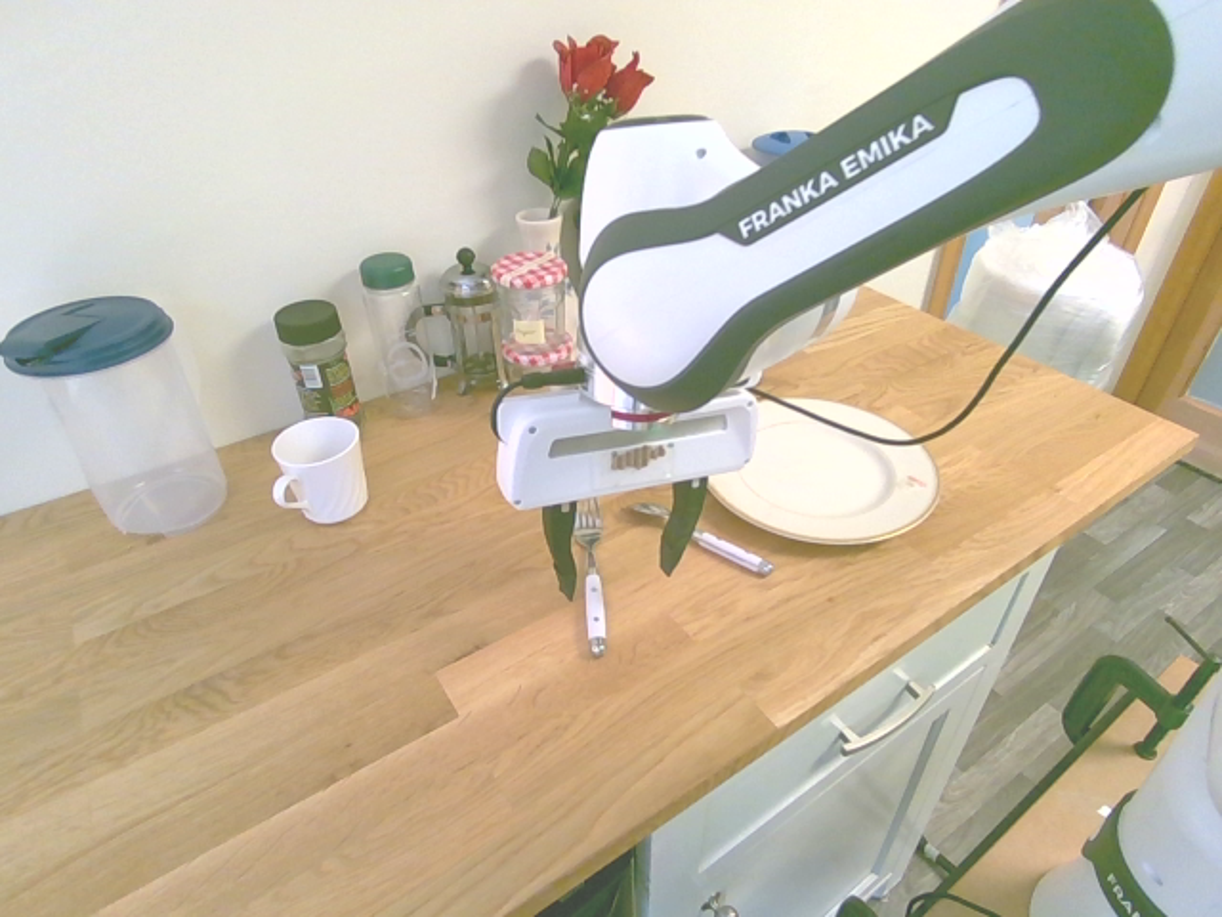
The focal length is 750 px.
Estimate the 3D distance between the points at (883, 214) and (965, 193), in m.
0.029
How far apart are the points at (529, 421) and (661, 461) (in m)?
0.110
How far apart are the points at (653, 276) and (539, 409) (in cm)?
18.0
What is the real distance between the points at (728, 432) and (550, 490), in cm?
14.2
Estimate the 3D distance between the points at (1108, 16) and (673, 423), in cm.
34.6
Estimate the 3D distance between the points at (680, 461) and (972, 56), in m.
0.341
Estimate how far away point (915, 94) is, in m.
0.266
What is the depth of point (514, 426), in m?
0.497
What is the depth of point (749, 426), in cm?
56.2
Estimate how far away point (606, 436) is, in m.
0.525
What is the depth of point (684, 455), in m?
0.557
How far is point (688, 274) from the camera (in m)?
0.328
